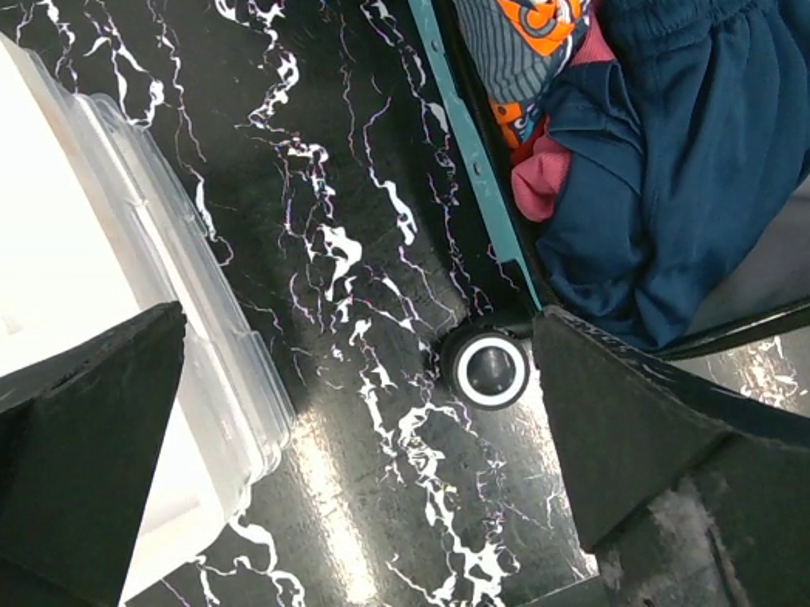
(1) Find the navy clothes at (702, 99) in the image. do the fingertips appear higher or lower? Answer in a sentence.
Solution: The fingertips are lower in the image.
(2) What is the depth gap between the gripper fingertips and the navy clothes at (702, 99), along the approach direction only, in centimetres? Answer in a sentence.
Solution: Looking down the gripper's axis, the fingertips are behind the navy clothes at (702, 99) by 17.1 cm.
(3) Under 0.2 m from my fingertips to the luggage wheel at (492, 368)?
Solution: no
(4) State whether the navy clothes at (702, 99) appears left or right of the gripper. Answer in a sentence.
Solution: To reach the navy clothes at (702, 99), the hand has to go right.
